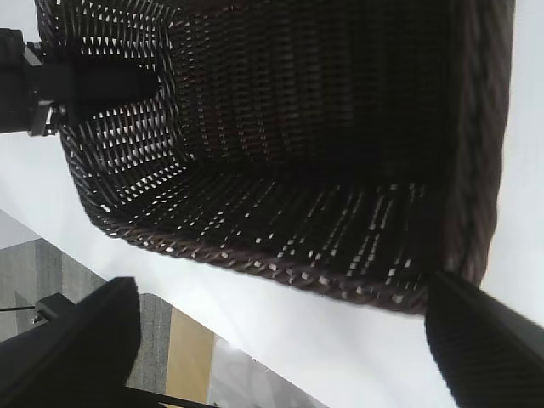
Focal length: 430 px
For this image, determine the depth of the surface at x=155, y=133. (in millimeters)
368mm
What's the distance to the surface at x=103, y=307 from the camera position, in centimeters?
10.1cm
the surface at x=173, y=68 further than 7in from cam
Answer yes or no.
yes
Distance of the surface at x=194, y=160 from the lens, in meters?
0.377m
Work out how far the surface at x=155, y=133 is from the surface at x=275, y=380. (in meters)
0.237m
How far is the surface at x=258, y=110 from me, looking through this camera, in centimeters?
33.2cm
